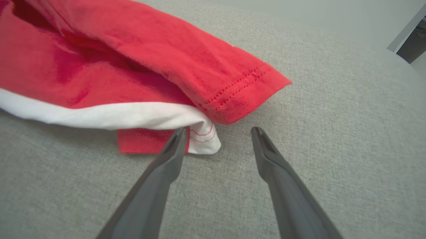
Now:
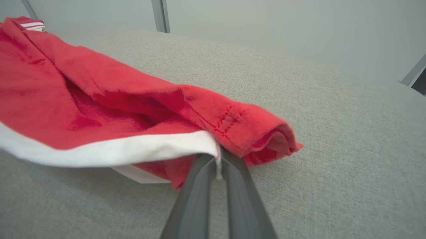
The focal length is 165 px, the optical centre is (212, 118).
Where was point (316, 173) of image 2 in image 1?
[296, 117]
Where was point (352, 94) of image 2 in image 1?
[336, 50]
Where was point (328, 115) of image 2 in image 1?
[311, 67]
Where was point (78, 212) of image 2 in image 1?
[35, 161]
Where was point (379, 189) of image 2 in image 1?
[358, 132]
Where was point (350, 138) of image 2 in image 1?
[332, 88]
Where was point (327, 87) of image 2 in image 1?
[312, 43]
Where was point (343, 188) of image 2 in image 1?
[322, 130]
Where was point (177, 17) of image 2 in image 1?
out of view
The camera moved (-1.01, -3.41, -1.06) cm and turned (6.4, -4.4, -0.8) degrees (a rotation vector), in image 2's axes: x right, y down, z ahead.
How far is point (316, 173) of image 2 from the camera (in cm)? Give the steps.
In image 1: (296, 117)
Lens distortion: small
Without the rotation = (296, 117) rotated by (-6.4, 4.4, 0.8) degrees = (313, 137)
Shift in y = 137 − 173 = -36 px
Pixels from centre = 137 − 118 = 19 px
Depth = (focal length × move down − pixels from centre × move ahead) ÷ shift = (165 × (-3.41) − 19 × (-1.06)) ÷ (-36) = (-562.65 − (-20.14)) ÷ (-36) = -542.51 ÷ (-36) = 15.1 cm
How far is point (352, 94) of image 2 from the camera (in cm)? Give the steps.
In image 1: (336, 50)
Lens distortion: small
Without the rotation = (336, 50) rotated by (-6.4, 4.4, 0.8) degrees = (352, 69)
Shift in y = 69 − 94 = -25 px
Pixels from centre = 69 − 118 = -49 px
Depth = (focal length × move down − pixels from centre × move ahead) ÷ shift = (165 × (-3.41) − (-49) × (-1.06)) ÷ (-25) = (-562.65 − 51.94) ÷ (-25) = -614.59 ÷ (-25) = 24.6 cm
